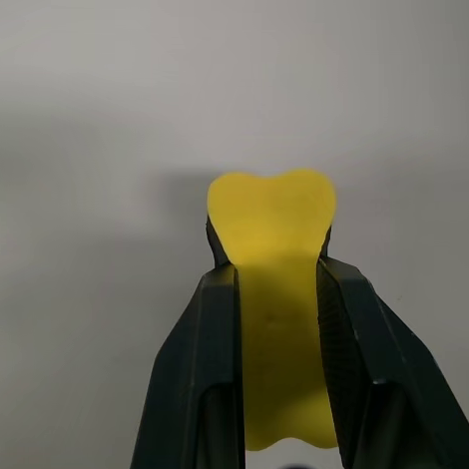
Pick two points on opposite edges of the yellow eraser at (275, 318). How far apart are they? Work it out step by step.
Actual span ≈ 6.4 cm
Edges: (271, 176), (279, 439)
Span in pixels = √((279 − 271)² + (439 − 176)²) = 263 px
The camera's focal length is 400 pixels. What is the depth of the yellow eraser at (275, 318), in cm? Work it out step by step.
Depth = focal length × actual span / span in pixels = 400 × 6.4 / 263 = 9.7 cm
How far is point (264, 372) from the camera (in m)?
0.089
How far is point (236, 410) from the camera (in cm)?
6.5
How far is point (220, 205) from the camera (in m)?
0.103
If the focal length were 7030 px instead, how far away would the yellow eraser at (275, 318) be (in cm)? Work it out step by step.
Depth = focal length × actual span / span in pixels = 7030 × 6.4 / 263 = 171.1 cm
